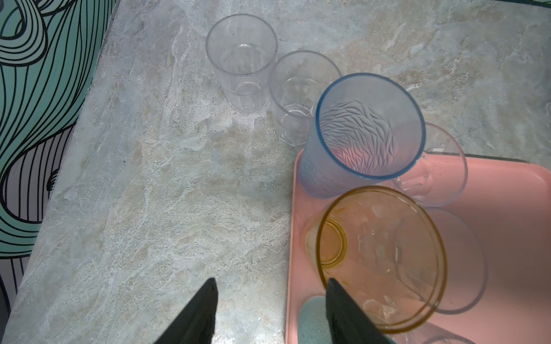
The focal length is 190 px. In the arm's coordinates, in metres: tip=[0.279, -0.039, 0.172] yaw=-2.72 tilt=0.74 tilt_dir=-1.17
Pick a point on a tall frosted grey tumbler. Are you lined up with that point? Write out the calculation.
Tall frosted grey tumbler: at (374, 128)
Where the gripper would land if it went straight down: (269, 252)
Gap right in the picture: about 0.099 m
Gap up in the picture: about 0.113 m
Picture right, in the arm's axes = (cos(yaw), sin(yaw)) = (cos(-2.72), sin(-2.72)) = (-0.912, -0.409)
Picture up, in the arm's axes = (-sin(yaw), cos(yaw)) = (0.409, -0.912)
Move = gap right * picture right + gap up * picture up = 0.099 * (-0.912, -0.409) + 0.113 * (0.409, -0.912) = (-0.044, -0.144) m
New position = tip + move = (0.279, -0.039) + (-0.044, -0.144) = (0.235, -0.183) m
Distance to move = sqrt((-0.044)^2 + (-0.144)^2) = 0.151 m
Lined up (within 0.02 m)? 0.151 >= 0.02, so no
